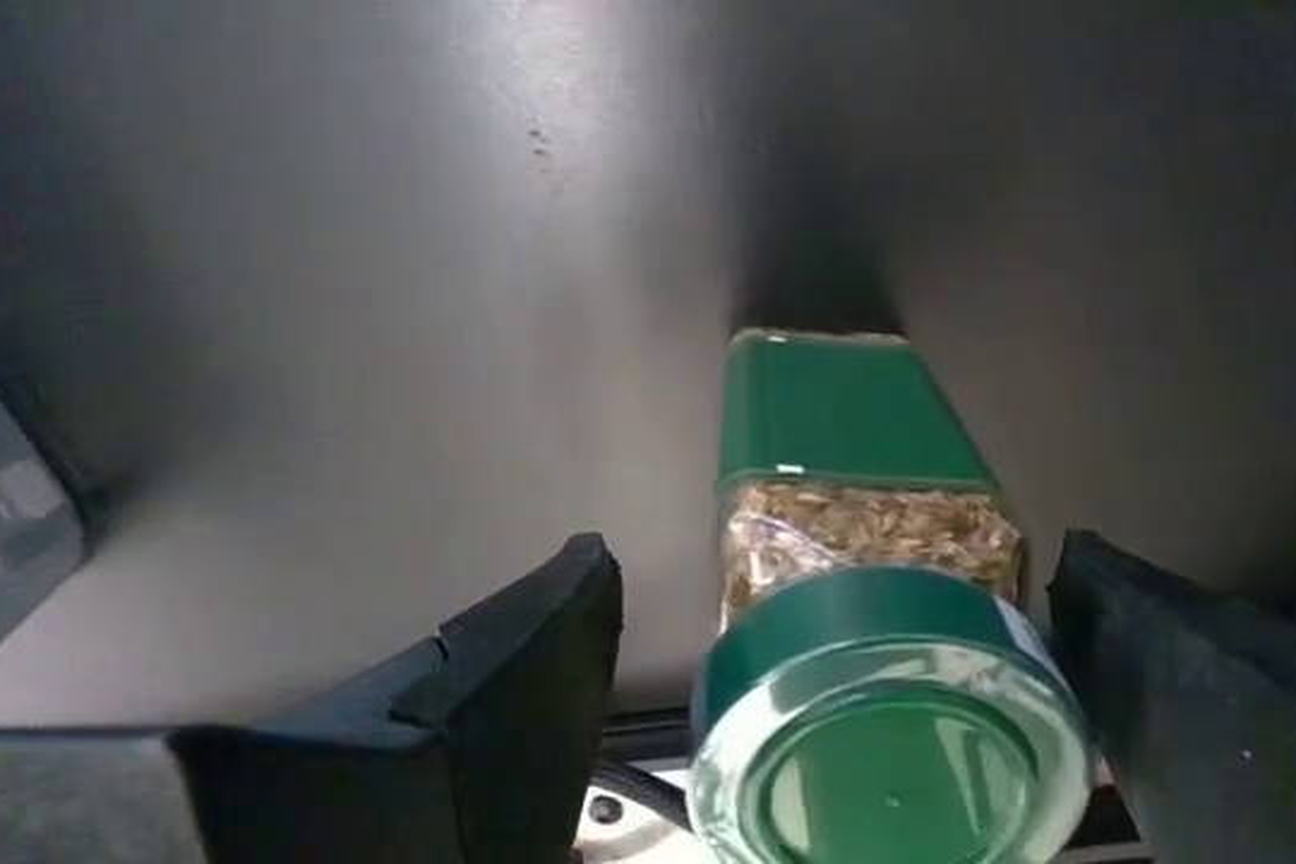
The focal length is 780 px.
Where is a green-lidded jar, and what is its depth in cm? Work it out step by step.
Location: (896, 754)
Opposite edges: (697, 715), (1078, 715)
Apparent size = 1078 − 697 = 381 px
Real size ≈ 4.0 cm
Depth = focal length × real size / apparent size = 780 × 4.0 / 381 = 8.2 cm
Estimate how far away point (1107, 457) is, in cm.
18.6
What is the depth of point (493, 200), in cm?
15.7
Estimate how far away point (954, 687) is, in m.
0.08
